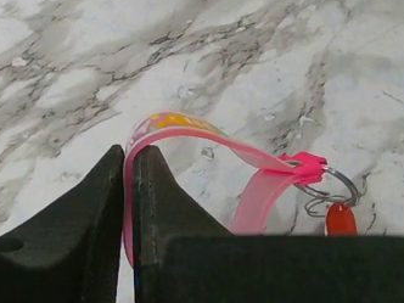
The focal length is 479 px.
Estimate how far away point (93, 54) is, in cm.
32.4
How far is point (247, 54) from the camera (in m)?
0.302
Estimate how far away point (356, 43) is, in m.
0.293
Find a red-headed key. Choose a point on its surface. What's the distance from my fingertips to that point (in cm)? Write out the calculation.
Where the fingertips would meet: at (131, 156), depth ≈ 14.9 cm
Red-headed key: at (342, 219), depth ≈ 21.6 cm
Forward = object depth − fingertip depth = 21.6 − 14.9 = 6.7 cm
Right of the fingertips ≈ 9.3 cm
Down from the fingertips ≈ 3.7 cm
Straight-line distance = √(forward² + right² + down²) = √(6.7² + 9.3² + 3.7²) = 12.0 cm
